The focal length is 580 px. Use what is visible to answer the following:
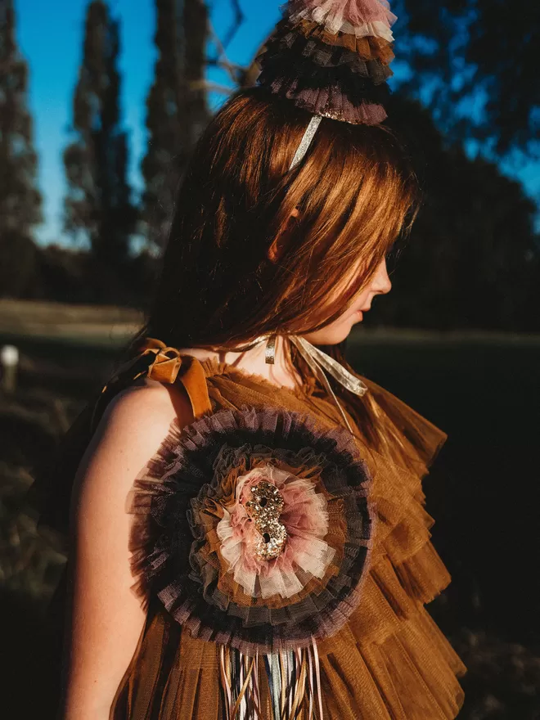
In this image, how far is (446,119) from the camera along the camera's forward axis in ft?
7.53

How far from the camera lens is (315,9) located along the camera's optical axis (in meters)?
1.11

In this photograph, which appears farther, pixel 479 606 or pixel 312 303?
pixel 479 606

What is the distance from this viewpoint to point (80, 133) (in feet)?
69.4

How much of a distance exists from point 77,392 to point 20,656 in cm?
597

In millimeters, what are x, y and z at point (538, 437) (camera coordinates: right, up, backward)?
(1331, -383, -2861)

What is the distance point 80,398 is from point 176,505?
23.9 feet

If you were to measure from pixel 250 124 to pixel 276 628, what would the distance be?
901 mm

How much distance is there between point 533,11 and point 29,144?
25.1 metres

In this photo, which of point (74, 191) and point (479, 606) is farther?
point (74, 191)

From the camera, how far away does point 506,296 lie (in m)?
2.76

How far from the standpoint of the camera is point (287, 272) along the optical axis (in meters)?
1.13

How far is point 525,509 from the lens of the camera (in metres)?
2.66

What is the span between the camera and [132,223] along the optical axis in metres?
18.1

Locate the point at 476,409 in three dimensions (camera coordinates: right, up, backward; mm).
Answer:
(1413, -339, -3951)

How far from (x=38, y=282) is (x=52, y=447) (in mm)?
23223

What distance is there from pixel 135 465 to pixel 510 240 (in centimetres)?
208

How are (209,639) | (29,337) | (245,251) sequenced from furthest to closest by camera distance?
(29,337)
(245,251)
(209,639)

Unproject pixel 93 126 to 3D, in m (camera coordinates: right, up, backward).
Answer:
(-5.73, 7.59, -18.77)

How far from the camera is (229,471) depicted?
93 cm

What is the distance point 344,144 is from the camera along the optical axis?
1093 mm

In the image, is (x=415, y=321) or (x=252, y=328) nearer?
(x=252, y=328)

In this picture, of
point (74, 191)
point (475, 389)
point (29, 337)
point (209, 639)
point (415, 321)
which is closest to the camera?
point (209, 639)
